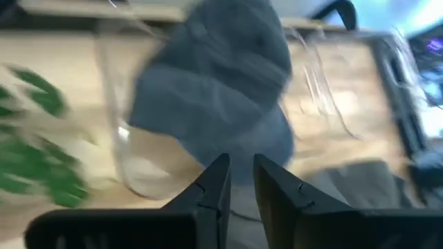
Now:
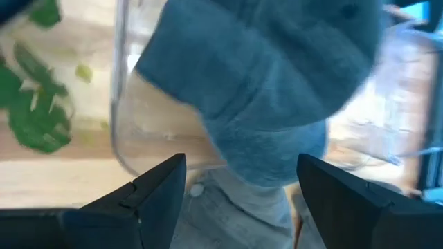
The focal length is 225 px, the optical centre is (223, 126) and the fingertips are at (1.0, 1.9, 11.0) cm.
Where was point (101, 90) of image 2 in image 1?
[105, 156]
